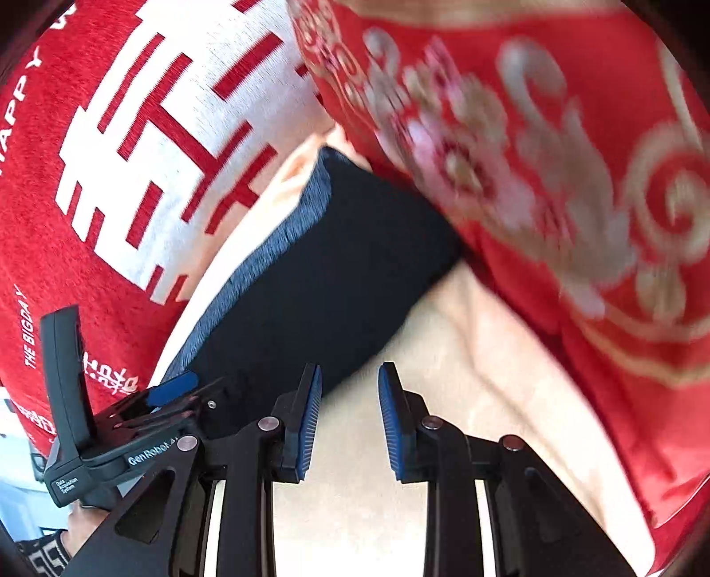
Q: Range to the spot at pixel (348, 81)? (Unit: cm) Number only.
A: 8.8
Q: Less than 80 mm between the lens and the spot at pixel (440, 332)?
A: Nope.
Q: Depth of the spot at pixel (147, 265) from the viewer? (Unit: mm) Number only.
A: 245
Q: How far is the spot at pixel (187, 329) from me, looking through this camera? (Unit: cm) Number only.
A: 30.2
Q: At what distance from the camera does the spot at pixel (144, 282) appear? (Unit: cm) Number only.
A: 25.5
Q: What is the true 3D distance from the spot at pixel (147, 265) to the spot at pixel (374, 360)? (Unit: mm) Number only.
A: 268
